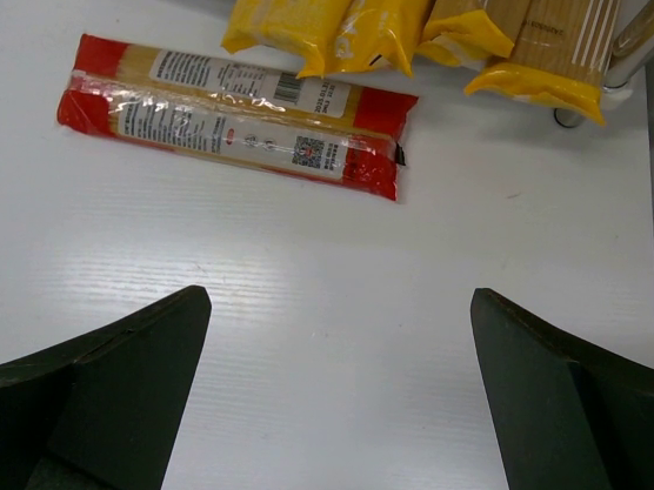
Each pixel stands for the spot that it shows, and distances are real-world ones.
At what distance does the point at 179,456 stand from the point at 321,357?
0.430 feet

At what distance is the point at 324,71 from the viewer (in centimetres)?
30.0

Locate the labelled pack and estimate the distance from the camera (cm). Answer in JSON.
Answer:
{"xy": [234, 115], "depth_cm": 37.3}

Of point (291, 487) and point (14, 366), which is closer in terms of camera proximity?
point (14, 366)

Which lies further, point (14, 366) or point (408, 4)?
point (408, 4)

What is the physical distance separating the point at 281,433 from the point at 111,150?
27.5cm

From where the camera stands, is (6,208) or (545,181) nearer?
(545,181)

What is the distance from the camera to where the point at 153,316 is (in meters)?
0.117

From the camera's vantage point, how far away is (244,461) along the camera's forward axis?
35.5 cm

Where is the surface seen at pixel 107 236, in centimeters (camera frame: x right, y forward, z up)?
(-18.1, 39.3, 0.7)

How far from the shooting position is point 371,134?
361 mm

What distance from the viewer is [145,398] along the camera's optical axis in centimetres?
11.0

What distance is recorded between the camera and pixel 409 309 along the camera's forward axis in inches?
14.23

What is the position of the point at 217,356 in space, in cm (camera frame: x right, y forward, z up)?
(-8.6, 36.9, -8.8)

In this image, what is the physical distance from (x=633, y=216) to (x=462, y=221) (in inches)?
5.48

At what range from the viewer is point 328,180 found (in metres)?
0.372

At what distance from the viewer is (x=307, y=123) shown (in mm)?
365

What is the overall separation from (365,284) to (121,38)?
1.024 ft
